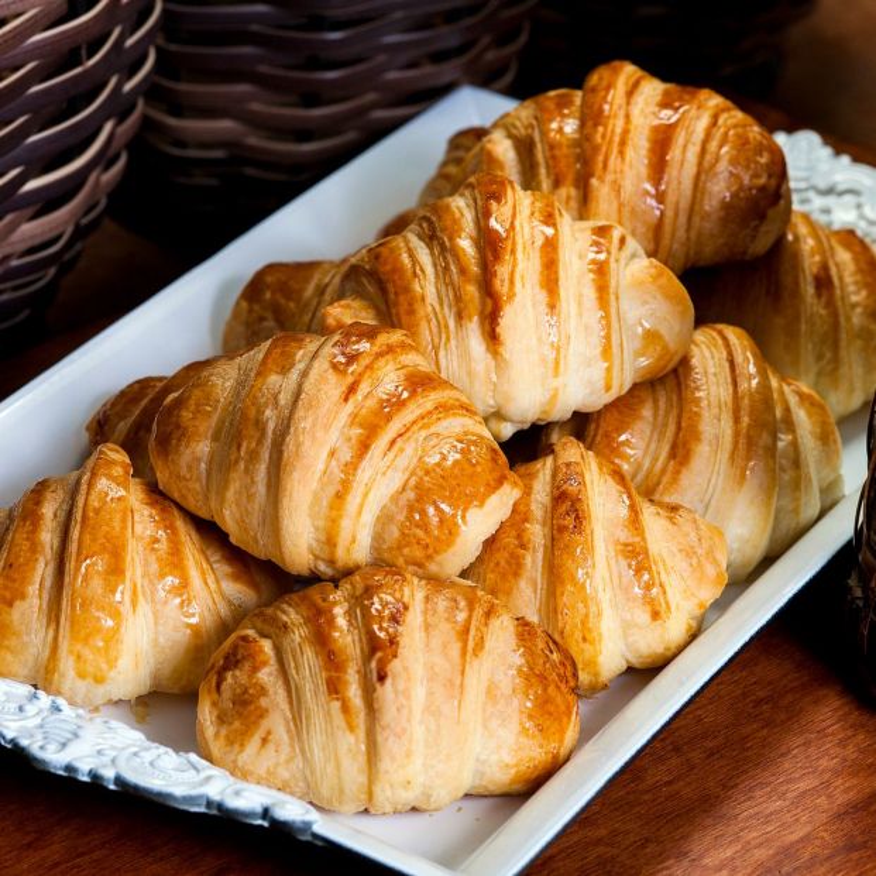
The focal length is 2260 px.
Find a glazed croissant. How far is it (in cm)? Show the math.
Pixel: (501, 302)
Endpoints: (251, 281), (691, 323)
Span in the image = √((691 - 251)² + (323 - 281)²) = 442 px
True span ≈ 12.5 cm
Depth = focal length · true span / span in the image = 2260 · 12.5 / 442 = 63.9 cm
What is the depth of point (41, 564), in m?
0.601
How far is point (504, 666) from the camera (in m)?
0.579
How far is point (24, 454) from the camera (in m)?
0.680
